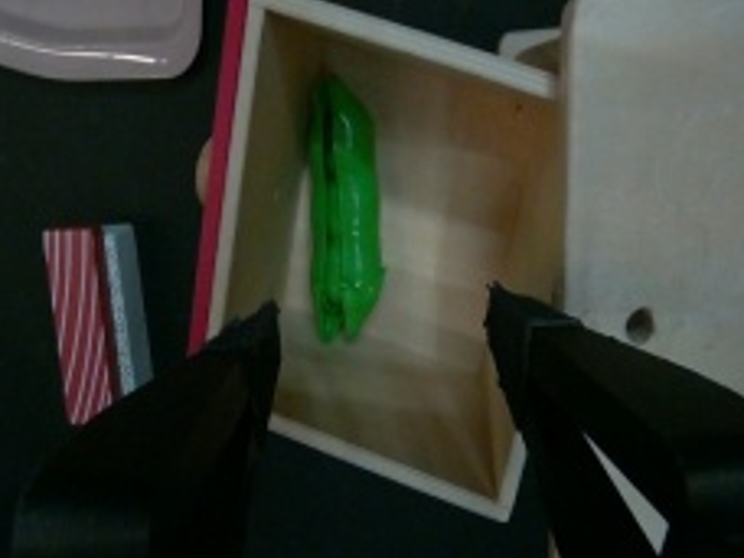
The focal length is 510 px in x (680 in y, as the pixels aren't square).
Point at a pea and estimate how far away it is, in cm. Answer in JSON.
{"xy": [341, 203], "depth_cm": 23.6}
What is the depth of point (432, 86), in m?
0.240
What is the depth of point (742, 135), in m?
0.137
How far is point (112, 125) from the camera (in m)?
0.259
